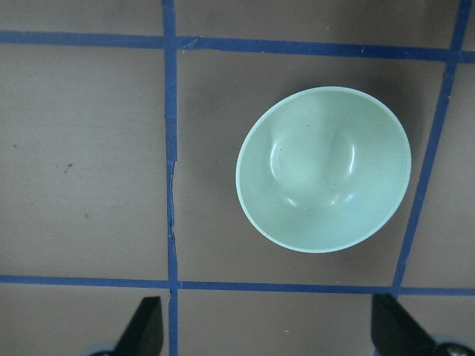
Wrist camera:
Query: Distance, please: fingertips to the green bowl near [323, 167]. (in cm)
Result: 18.1 centimetres.
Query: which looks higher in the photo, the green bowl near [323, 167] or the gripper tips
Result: The green bowl near [323, 167].
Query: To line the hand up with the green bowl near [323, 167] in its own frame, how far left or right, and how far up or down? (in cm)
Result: Right: 6.5 centimetres and up: 5.0 centimetres.
